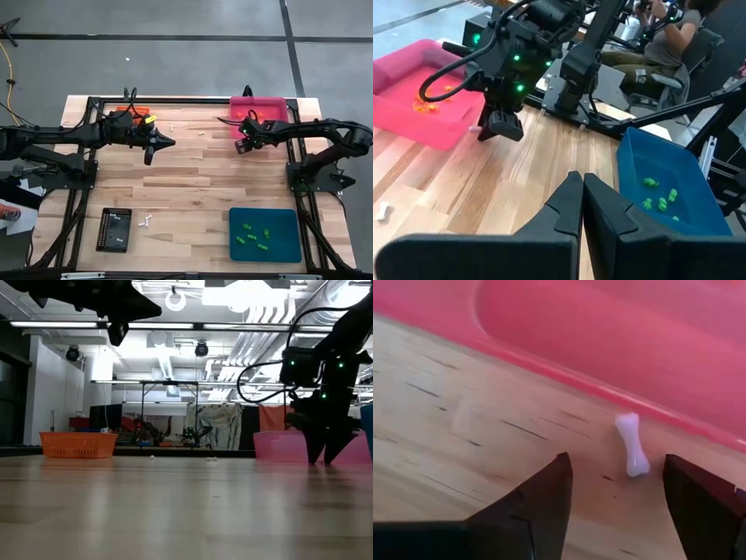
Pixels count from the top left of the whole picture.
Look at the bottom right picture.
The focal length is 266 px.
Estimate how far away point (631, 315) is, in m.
0.105
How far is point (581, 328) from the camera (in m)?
0.106
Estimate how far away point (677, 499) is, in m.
0.089
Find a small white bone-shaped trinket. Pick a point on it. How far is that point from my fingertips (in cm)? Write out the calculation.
Where the fingertips would meet: at (621, 464), depth ≈ 10.9 cm
Small white bone-shaped trinket: at (631, 443), depth ≈ 10.7 cm
Forward = object depth - fingertip depth = 10.7 - 10.9 = -0.2 cm
Right of the fingertips ≈ 0.4 cm
Down from the fingertips ≈ -0.9 cm
Straight-line distance = √(forward² + right² + down²) = √((-0.2)² + 0.4² + (-0.9)²) = 1.0 cm
